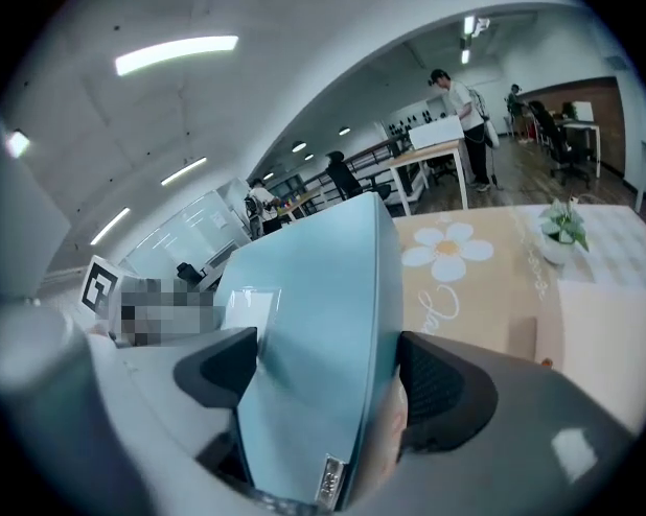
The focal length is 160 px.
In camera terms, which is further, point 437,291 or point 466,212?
point 466,212

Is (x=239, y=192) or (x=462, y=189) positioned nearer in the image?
(x=462, y=189)

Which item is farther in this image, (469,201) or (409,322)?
(469,201)

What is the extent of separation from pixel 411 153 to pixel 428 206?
2.418 feet

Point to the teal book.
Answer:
(316, 314)

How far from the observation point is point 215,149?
3821mm

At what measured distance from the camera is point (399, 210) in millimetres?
2104

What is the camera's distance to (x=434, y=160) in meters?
2.125

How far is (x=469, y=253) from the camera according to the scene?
0.221 metres

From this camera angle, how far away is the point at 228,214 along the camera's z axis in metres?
4.415

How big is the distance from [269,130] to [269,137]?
0.168m

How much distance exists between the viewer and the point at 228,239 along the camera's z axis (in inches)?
176.09

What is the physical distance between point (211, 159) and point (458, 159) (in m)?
5.867

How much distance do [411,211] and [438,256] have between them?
206.4 cm

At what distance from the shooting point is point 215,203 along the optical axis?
13.630ft

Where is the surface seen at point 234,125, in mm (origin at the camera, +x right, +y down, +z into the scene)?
(-2375, -3496, 3135)

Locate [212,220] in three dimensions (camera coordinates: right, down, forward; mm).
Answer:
(-3320, -1101, 4149)

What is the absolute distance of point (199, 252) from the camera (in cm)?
397.0
